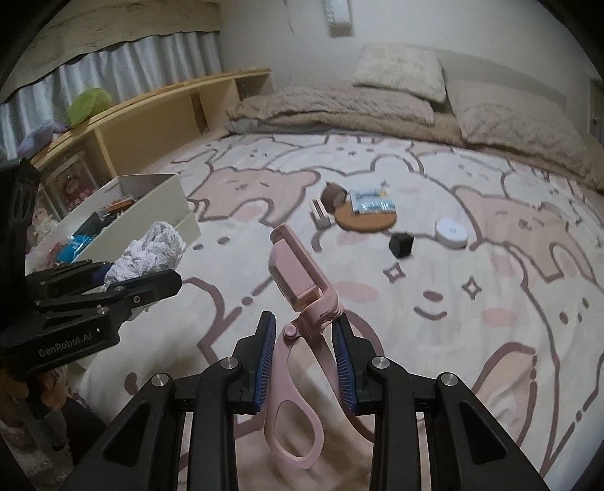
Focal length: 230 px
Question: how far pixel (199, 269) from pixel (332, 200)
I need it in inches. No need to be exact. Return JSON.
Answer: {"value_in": 9}

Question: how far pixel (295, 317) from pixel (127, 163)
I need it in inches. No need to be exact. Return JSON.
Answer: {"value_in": 39}

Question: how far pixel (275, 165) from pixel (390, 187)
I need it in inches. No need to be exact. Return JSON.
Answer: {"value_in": 12}

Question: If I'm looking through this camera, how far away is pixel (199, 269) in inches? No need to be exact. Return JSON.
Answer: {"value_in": 12}

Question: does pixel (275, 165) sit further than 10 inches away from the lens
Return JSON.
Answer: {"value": true}

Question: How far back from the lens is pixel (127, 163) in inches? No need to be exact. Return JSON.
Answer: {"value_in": 28}

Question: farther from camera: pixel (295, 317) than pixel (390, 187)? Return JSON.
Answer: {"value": false}

